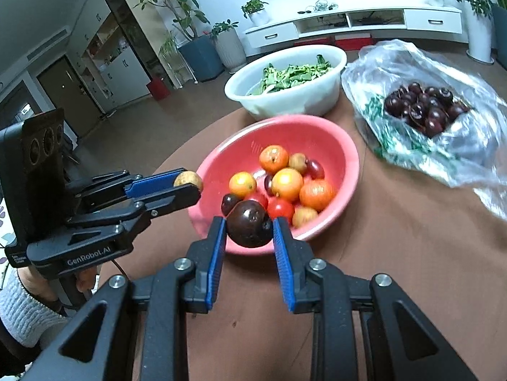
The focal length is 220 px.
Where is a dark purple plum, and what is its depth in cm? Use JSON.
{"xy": [249, 228], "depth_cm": 11.6}
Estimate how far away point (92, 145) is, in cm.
306.0
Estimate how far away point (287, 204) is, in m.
0.208
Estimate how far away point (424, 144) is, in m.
0.161
